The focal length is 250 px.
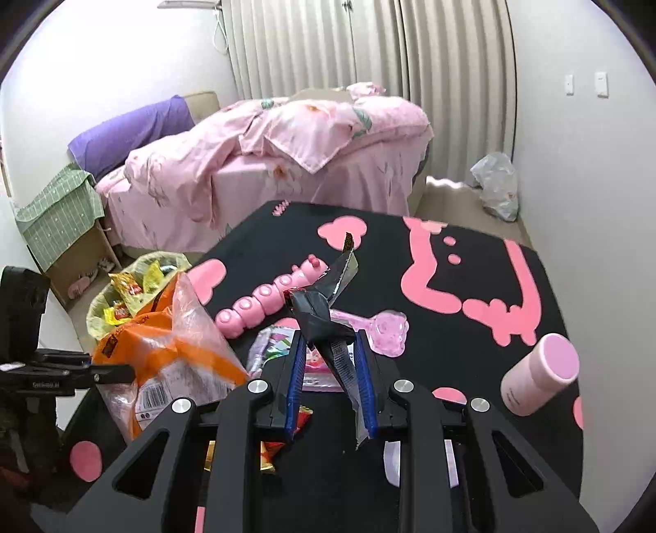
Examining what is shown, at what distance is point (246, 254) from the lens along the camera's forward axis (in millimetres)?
348

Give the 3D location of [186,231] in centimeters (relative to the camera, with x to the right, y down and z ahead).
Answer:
(-50.6, -15.9, 79.2)

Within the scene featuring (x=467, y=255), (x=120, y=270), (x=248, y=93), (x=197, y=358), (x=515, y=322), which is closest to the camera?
(x=197, y=358)

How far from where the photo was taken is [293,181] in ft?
1.63

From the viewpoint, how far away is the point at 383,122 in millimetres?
499

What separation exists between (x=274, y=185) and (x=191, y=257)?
56.9 cm

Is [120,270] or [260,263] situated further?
[120,270]

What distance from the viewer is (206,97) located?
185.9cm

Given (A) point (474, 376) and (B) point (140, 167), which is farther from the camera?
(B) point (140, 167)

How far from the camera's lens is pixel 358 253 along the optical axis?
342 millimetres

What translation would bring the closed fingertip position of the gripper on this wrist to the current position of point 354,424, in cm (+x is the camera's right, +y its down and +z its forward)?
(1.9, 8.1, 4.6)

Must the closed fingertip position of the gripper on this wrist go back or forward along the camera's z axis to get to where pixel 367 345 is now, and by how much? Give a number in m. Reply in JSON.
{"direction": "back", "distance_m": 0.027}

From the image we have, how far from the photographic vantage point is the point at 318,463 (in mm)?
151

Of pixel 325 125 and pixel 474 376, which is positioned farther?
pixel 325 125

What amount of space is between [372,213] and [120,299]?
0.51m

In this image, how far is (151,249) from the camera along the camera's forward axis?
1.06m

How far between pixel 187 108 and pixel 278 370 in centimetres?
255.0

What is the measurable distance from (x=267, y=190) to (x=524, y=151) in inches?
69.27

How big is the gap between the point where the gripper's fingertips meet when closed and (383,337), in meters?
0.12

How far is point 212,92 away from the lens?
191.5 cm

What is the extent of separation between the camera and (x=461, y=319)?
0.25 m

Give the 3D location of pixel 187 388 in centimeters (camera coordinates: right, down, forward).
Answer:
(-10.2, 8.1, 15.0)

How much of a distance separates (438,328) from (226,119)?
28.51 inches

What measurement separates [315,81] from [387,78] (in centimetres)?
68.7

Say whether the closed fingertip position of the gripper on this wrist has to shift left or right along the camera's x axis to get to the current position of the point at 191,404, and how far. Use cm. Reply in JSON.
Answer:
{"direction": "left", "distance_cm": 4.5}

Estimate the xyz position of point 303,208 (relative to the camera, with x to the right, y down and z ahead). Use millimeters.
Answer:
(-45, -122, 448)

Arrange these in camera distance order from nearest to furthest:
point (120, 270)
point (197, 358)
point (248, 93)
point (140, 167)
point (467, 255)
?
point (197, 358) → point (467, 255) → point (140, 167) → point (120, 270) → point (248, 93)
